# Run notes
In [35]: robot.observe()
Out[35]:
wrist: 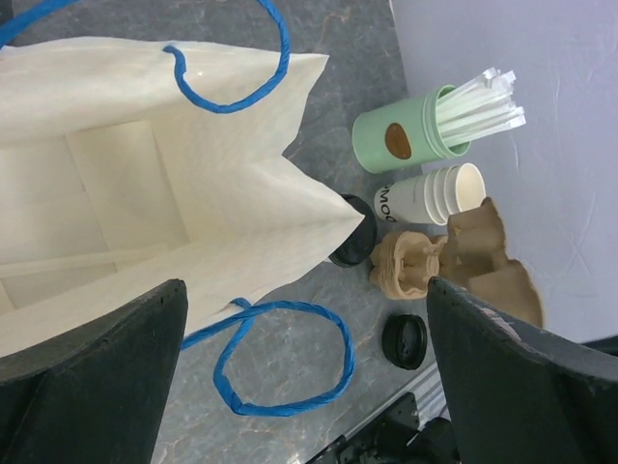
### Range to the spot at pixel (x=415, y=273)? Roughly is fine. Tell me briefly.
27in from the camera.

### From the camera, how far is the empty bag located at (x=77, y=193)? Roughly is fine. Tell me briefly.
Looks like 16in.

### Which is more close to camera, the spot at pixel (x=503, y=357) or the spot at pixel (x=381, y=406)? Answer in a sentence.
Pretty sure it's the spot at pixel (x=503, y=357).

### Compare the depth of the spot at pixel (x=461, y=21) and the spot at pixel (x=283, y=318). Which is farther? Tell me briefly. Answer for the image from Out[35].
The spot at pixel (x=461, y=21), by depth.

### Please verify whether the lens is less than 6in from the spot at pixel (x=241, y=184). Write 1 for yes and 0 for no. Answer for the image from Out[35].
0

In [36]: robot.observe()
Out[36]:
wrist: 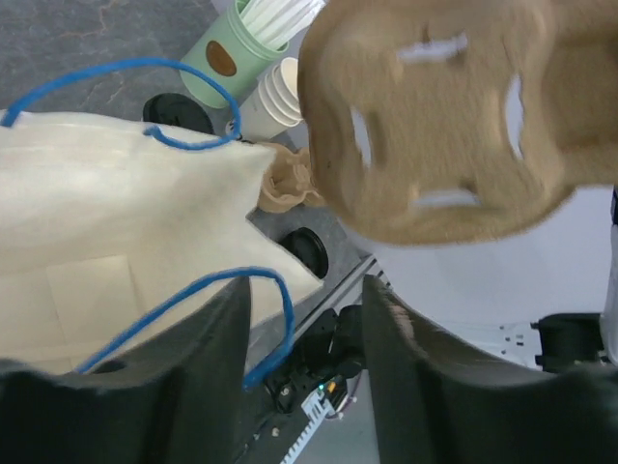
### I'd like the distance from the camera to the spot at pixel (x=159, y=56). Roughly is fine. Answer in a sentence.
Its depth is about 26in.

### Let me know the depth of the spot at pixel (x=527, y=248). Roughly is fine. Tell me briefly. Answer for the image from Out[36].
Roughly 29in from the viewpoint.

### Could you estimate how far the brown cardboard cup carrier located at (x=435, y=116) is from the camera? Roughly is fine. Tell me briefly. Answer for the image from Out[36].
Somewhere near 5in.

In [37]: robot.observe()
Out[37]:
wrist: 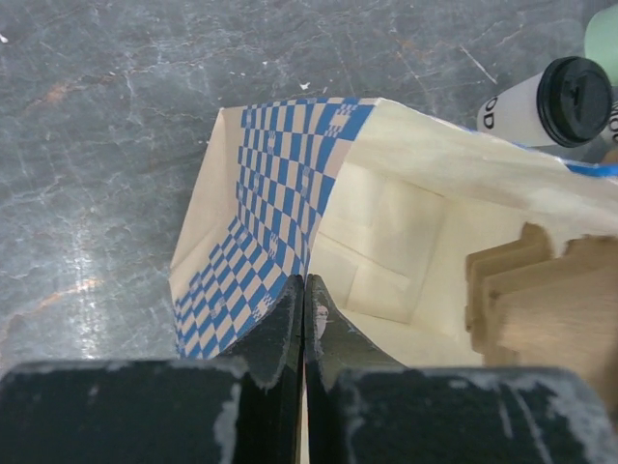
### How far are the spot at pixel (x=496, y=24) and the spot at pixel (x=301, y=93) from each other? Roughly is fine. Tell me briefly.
Straight line: 11in.

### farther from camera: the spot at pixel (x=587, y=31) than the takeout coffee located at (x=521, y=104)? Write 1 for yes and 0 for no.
1

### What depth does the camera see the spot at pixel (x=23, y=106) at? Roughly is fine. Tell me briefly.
About 14in.

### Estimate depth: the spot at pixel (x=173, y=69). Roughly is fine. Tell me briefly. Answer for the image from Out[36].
27in or so.

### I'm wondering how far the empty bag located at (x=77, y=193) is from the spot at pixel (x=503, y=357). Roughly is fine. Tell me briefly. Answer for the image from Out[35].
Around 17in, point to point.

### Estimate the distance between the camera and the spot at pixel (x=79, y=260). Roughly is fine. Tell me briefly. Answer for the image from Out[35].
Somewhere near 16in.

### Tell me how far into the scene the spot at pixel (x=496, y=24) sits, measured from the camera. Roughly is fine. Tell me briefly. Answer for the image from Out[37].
20in, roughly.

